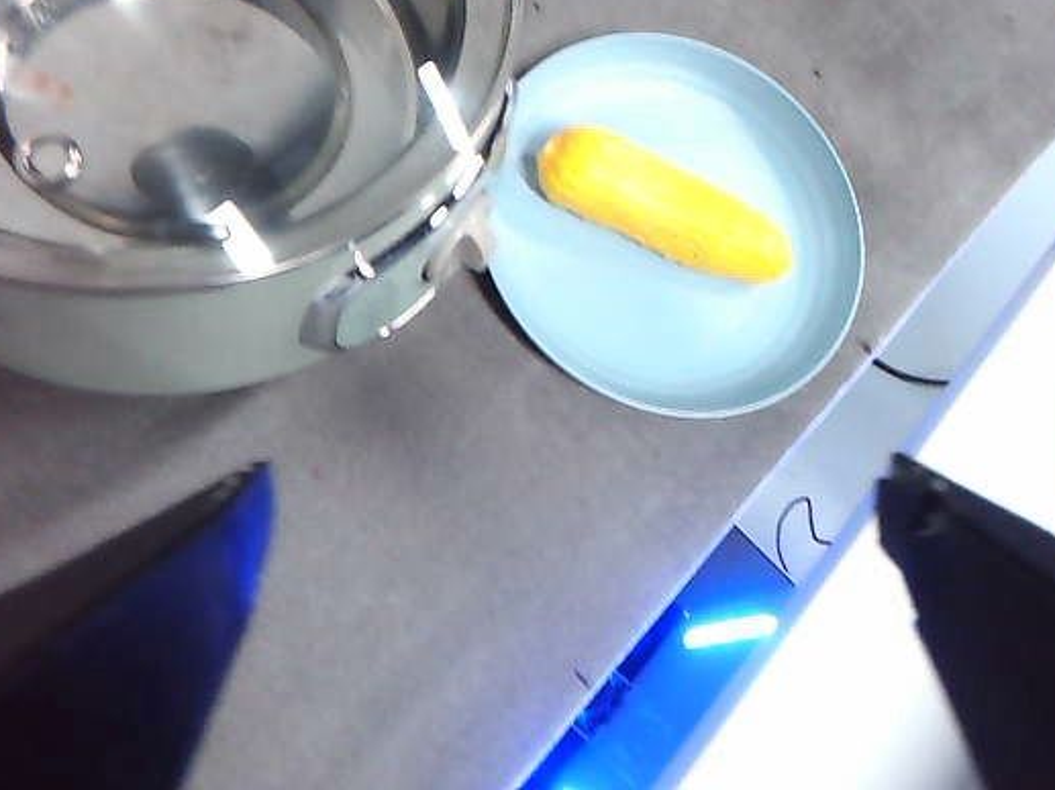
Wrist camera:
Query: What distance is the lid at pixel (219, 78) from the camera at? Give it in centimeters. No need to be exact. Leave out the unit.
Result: 38
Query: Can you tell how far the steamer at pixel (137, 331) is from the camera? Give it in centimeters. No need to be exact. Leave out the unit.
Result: 28
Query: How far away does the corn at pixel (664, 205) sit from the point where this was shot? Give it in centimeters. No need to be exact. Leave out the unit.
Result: 43
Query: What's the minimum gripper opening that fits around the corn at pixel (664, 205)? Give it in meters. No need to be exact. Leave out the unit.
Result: 0.04
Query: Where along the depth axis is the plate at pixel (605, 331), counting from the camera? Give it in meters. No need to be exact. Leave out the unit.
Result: 0.43
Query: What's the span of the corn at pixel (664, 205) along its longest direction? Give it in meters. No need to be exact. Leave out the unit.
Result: 0.13
